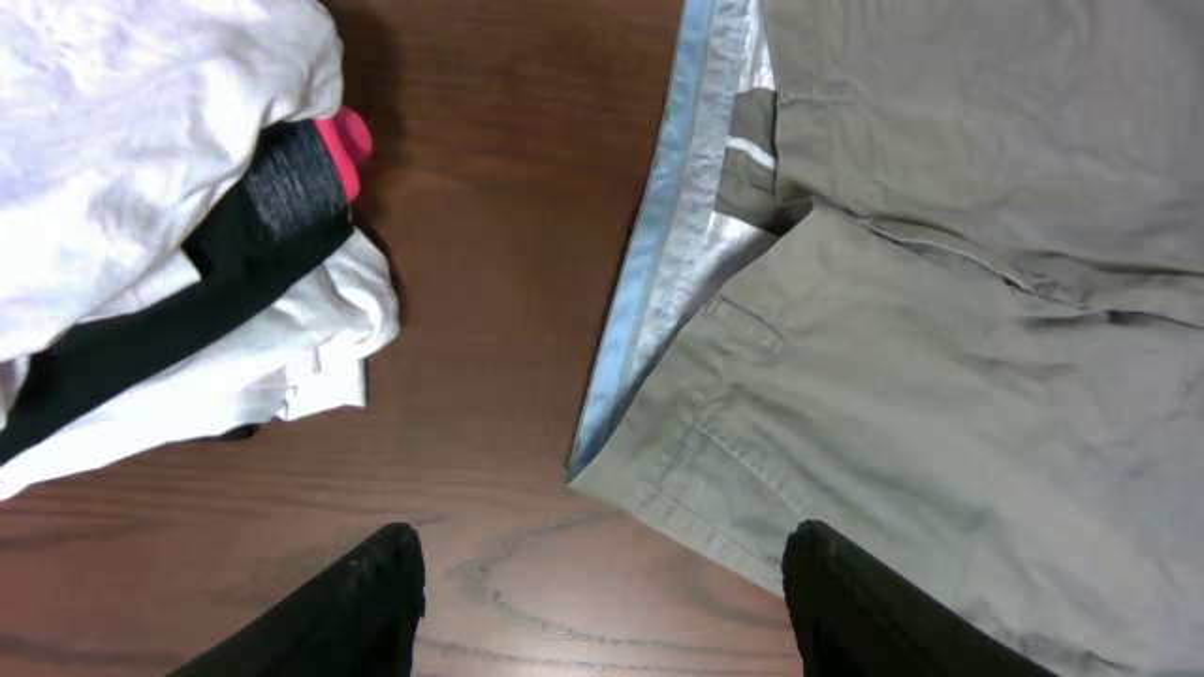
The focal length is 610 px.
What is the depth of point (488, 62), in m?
0.36
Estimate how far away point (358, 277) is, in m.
0.31
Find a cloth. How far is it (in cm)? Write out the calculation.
Position in the image: (273, 228)
Opposite edges: (44, 439), (331, 160)
Size in pixels = √((331 - 44)² + (439 - 160)²) = 400 px
Physical size ≈ 15.9 cm
Depth = focal length × physical size / size in pixels = 610 × 15.9 / 400 = 24.2 cm
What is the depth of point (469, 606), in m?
0.33
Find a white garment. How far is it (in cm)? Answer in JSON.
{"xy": [283, 369], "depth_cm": 29.4}
